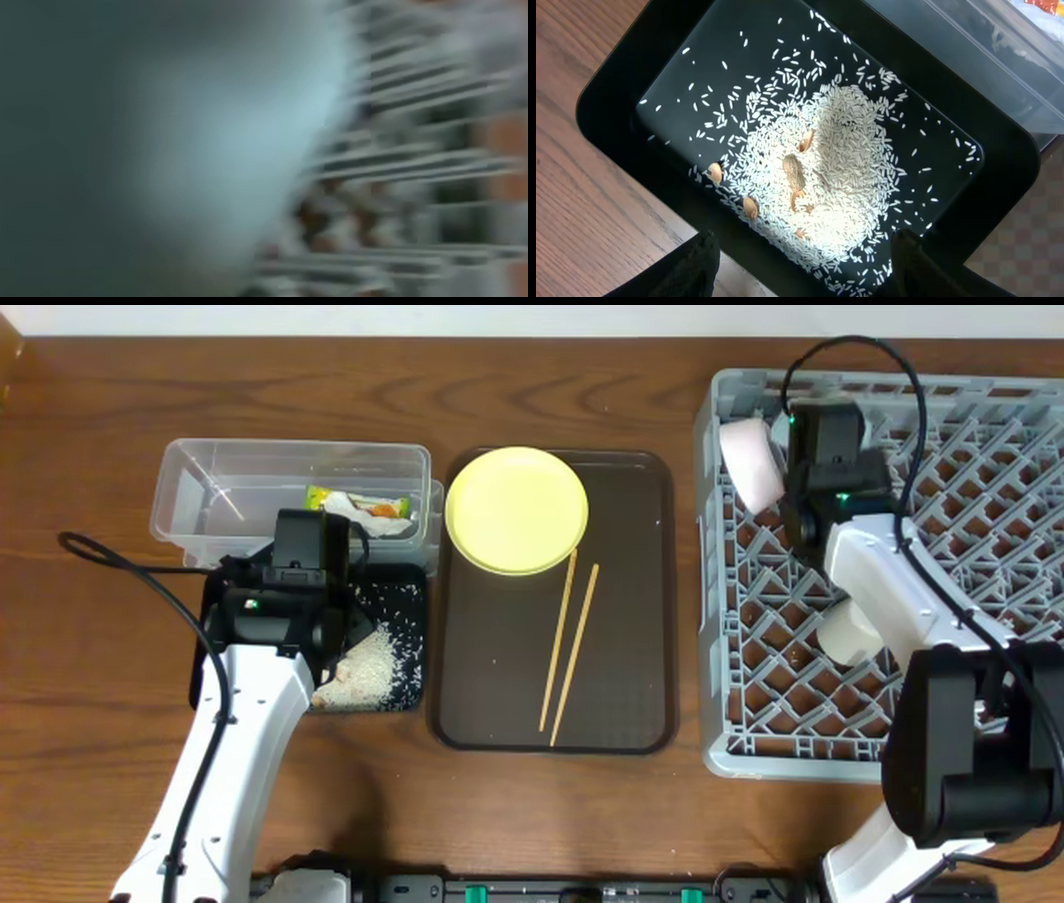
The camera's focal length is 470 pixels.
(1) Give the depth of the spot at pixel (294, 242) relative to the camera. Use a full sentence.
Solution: By my estimate, the spot at pixel (294, 242) is 11.1in from the camera.
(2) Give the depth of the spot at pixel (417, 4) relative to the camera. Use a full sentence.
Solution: By my estimate, the spot at pixel (417, 4) is 11.9in from the camera.
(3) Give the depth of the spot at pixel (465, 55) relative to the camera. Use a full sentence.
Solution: By my estimate, the spot at pixel (465, 55) is 14.2in from the camera.
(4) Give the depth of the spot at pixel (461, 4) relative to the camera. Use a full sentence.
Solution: By my estimate, the spot at pixel (461, 4) is 12.8in from the camera.
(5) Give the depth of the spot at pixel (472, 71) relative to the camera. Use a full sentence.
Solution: By my estimate, the spot at pixel (472, 71) is 14.4in from the camera.
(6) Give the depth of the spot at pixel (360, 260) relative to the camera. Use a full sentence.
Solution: By my estimate, the spot at pixel (360, 260) is 12.7in from the camera.
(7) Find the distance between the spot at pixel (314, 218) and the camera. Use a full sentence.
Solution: Along the camera's viewing axis, the spot at pixel (314, 218) is 11.8in out.
